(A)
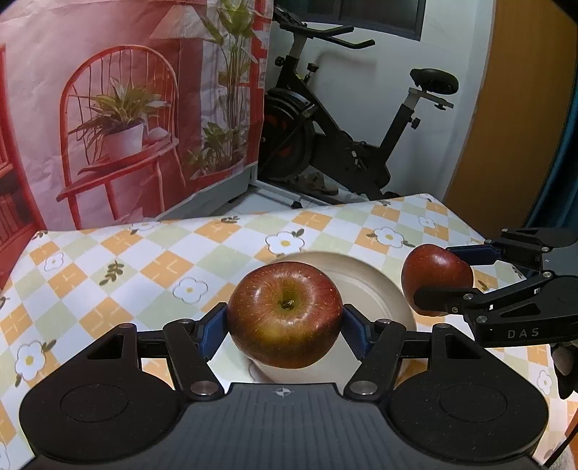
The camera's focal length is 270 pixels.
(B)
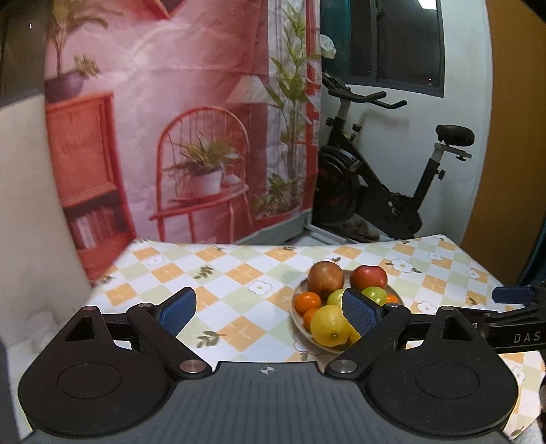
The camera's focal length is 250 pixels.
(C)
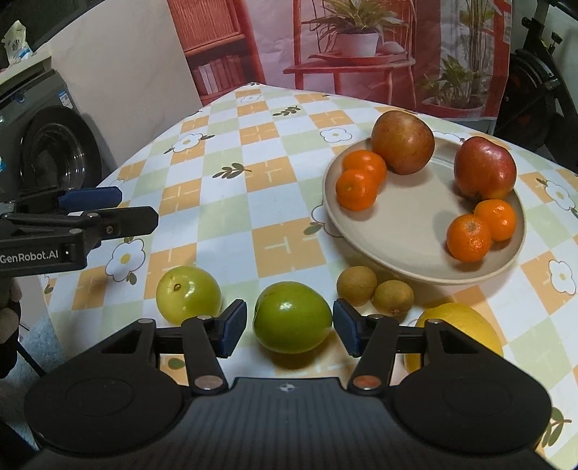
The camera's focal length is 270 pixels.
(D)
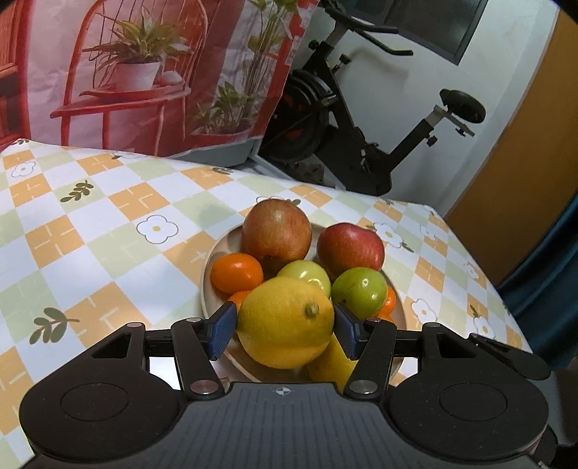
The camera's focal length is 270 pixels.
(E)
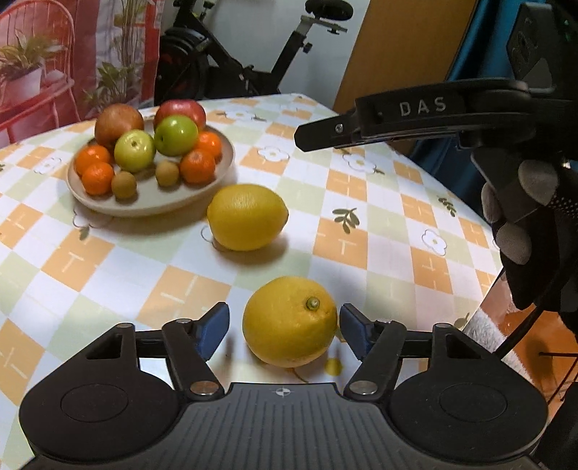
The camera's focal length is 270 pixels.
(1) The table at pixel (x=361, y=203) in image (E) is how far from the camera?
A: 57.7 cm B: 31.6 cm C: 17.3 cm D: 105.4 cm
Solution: B
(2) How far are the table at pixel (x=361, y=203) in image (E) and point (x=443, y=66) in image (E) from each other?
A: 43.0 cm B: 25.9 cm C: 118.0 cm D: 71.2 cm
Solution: D
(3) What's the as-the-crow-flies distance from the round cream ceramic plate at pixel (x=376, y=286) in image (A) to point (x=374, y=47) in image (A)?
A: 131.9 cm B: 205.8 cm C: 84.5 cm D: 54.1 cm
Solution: A
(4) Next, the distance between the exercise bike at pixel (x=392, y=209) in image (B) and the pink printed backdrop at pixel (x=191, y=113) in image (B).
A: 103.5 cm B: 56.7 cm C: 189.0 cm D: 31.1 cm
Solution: A
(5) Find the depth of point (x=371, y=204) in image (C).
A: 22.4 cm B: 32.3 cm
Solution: A
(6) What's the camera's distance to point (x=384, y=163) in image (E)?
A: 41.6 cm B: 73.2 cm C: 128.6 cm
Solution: A
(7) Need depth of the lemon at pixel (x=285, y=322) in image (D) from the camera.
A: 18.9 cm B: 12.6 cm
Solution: B
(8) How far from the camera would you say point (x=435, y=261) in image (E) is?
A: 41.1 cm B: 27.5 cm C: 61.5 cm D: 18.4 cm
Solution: B
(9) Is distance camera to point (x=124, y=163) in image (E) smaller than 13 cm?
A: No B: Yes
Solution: A
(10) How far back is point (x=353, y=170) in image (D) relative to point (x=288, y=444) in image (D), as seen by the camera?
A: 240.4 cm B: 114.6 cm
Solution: B
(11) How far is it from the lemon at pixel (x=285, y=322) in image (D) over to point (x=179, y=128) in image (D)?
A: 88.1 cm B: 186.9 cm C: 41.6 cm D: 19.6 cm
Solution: A
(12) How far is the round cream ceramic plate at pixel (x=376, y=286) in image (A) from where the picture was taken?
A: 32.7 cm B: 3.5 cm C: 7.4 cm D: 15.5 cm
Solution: A
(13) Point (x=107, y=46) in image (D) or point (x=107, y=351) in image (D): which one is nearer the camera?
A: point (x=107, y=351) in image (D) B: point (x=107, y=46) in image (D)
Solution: A
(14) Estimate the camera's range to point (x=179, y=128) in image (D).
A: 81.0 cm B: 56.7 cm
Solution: A
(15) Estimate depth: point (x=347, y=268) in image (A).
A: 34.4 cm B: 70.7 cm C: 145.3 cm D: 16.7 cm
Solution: A
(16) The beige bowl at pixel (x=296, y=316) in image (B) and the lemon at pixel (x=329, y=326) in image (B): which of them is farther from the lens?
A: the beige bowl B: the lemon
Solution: A
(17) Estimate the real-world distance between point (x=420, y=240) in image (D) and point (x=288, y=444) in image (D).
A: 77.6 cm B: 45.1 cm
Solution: B
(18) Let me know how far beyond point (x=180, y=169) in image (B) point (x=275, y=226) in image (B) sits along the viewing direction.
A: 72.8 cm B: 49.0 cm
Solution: B
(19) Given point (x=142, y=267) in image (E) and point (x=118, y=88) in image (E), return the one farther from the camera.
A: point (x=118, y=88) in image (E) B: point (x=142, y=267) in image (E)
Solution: A
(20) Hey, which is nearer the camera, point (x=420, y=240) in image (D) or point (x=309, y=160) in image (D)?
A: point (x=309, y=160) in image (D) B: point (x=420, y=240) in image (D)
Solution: B
